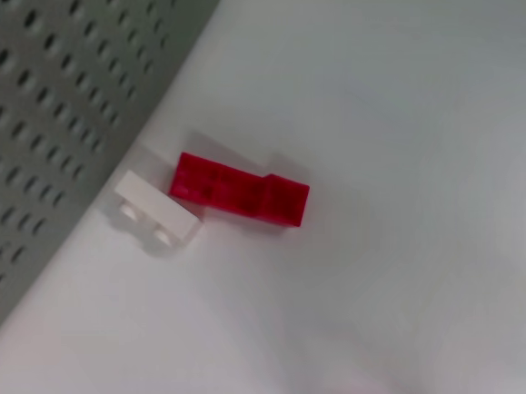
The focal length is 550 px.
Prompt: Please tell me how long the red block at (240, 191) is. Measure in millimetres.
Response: 47 millimetres, roughly.

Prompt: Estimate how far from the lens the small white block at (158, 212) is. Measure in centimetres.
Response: Looks like 19.1 centimetres.

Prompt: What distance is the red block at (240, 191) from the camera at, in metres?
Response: About 0.197 metres from the camera.

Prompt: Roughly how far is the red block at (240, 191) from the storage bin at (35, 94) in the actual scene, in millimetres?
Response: About 86 millimetres.

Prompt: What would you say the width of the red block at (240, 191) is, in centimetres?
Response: I'd put it at 1.6 centimetres.

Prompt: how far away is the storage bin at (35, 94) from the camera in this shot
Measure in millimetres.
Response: It's 131 millimetres away.

